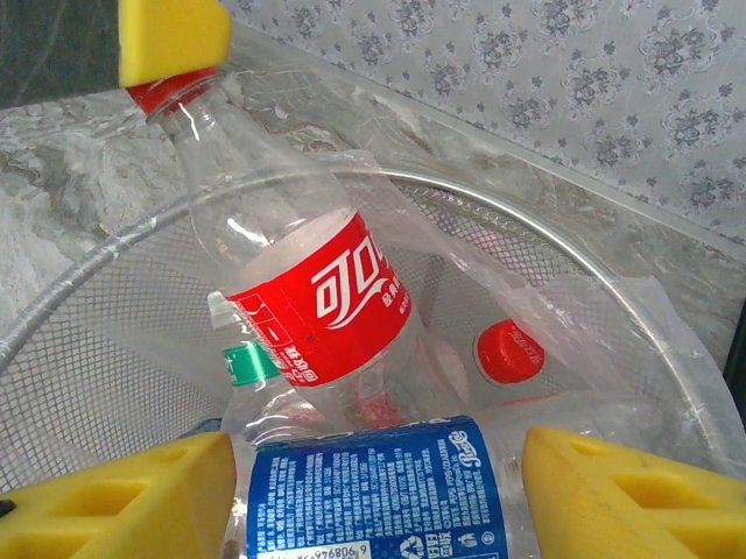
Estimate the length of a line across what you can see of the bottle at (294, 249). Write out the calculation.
True span ≈ 5.8 cm
Endpoints: (224, 293), (357, 211)
Span in the image = √((357 − 224)² + (293 − 211)²) = 156 px
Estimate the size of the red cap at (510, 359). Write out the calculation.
True span ≈ 3.0 cm
Endpoints: (483, 332), (529, 378)
Span in the image = √((529 − 483)² + (378 − 332)²) = 65 px
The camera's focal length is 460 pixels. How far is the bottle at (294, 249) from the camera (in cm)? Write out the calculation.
Distance from the camera = focal length × true span / span in the image = 460 × 5.8 / 156 = 17.1 cm
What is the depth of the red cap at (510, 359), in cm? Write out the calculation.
Distance from the camera = focal length × true span / span in the image = 460 × 3.0 / 65 = 21.2 cm
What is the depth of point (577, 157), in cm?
58.1
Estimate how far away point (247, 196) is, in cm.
16.1
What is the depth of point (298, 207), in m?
0.16
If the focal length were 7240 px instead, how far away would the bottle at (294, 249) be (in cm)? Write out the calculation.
Distance from the camera = focal length × true span / span in the image = 7240 × 5.8 / 156 = 269.2 cm
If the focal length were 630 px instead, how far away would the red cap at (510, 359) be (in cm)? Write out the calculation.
Distance from the camera = focal length × true span / span in the image = 630 × 3.0 / 65 = 29.1 cm
